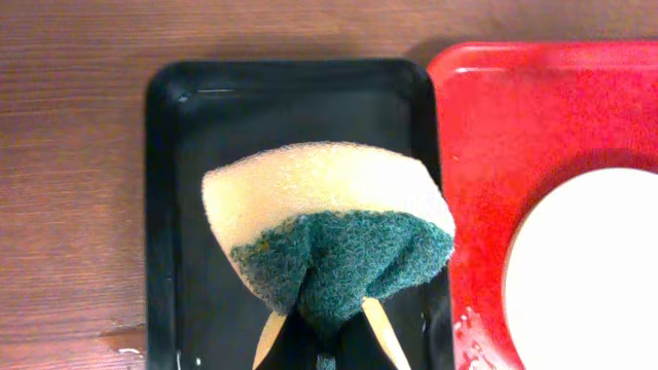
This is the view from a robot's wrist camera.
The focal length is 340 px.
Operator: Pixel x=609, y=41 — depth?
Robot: 28.7 cm
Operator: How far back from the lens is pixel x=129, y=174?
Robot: 24.5 cm
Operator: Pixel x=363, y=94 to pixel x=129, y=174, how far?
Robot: 18.5 cm
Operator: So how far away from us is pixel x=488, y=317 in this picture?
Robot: 25.4 cm
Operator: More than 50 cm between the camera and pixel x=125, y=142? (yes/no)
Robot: no
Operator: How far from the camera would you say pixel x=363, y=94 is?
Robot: 25.6 cm
